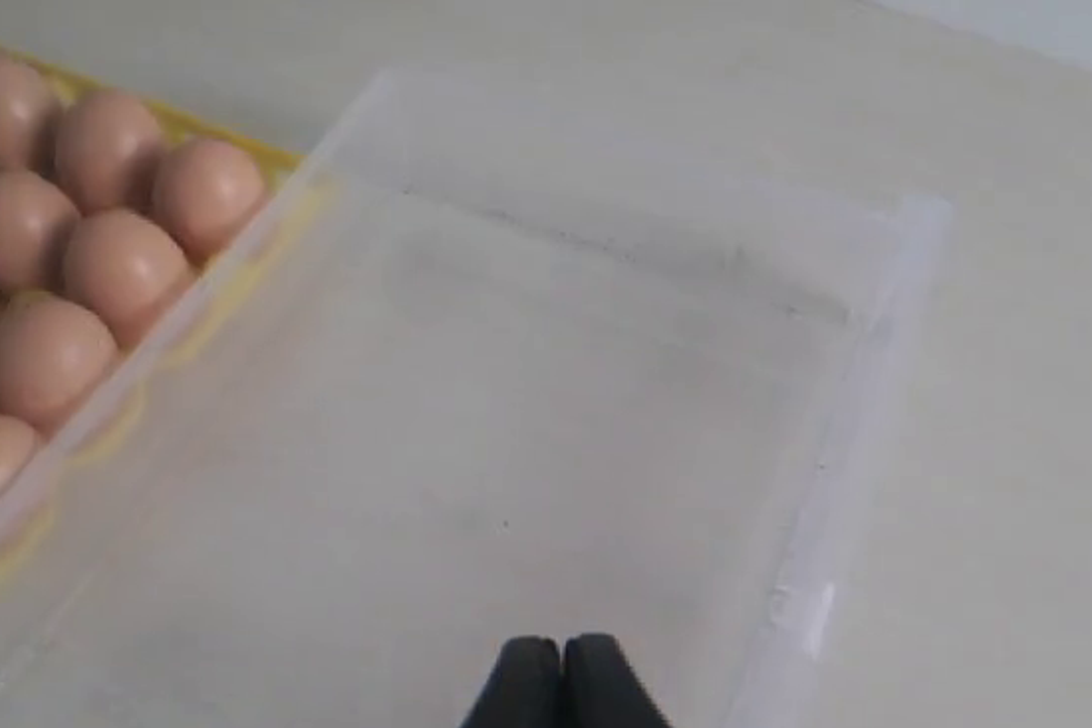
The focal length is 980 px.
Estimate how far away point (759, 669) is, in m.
0.310
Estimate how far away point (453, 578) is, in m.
0.359
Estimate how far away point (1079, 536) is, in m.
0.396
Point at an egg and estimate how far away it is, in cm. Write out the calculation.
Pixel: (116, 268)
Edge pixels: (76, 227), (163, 308)
Size in the image = √((163 − 76)² + (308 − 227)²) = 119 px
Physical size ≈ 3.9 cm
Distance from the camera = focal length × physical size ÷ size in the image = 980 × 3.9 ÷ 119 = 32.1 cm
